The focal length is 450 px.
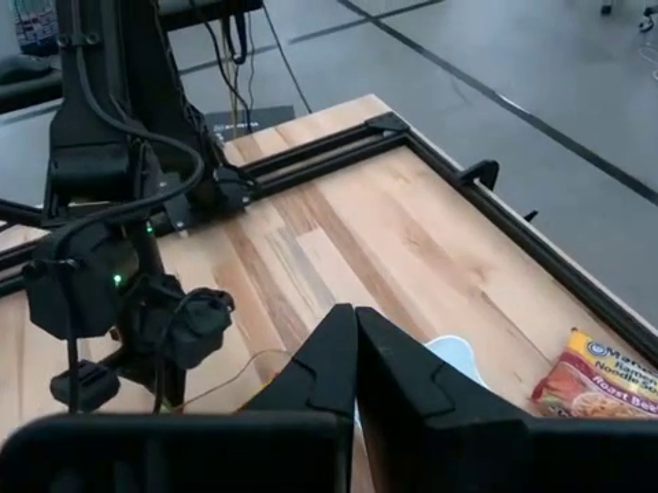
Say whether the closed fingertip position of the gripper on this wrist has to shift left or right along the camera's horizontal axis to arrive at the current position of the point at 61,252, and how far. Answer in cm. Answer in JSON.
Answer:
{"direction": "left", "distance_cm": 18.0}

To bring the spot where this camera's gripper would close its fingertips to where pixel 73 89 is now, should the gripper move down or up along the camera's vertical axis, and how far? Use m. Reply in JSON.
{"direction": "up", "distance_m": 0.140}

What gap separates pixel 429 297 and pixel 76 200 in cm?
42.6

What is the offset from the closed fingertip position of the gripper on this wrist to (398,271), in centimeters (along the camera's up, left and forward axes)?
(-1.6, -8.8, 51.2)

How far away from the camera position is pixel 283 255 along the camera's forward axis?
2.127 ft

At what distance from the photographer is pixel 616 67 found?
2.708m

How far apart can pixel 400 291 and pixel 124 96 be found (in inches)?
15.84

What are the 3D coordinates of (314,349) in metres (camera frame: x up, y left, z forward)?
(-0.018, 0.003, 0.079)

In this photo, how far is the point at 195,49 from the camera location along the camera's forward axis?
2.977 metres

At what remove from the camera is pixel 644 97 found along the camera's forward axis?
8.121ft

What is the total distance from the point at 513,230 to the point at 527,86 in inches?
91.48

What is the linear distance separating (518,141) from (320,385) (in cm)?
245.3

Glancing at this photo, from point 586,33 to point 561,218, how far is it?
1.857 meters

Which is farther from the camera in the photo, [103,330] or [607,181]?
[607,181]

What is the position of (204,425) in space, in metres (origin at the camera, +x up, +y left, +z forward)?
(-0.014, 0.010, 0.035)

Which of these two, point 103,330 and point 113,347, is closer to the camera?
point 103,330

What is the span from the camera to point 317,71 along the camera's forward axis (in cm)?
283.0

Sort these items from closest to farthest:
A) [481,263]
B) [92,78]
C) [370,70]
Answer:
[92,78]
[481,263]
[370,70]

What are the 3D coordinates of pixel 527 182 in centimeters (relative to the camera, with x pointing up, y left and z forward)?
(28.9, -89.9, 205.2)

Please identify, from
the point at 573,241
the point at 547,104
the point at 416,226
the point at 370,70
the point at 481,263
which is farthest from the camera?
the point at 370,70

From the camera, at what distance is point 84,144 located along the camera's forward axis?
0.334 m

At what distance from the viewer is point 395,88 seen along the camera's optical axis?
2656mm

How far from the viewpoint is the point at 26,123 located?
252.7 centimetres

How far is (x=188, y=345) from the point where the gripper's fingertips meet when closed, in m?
0.288

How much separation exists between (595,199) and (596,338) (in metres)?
1.684

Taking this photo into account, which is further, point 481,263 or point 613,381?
point 481,263

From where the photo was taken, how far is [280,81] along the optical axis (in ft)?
9.046
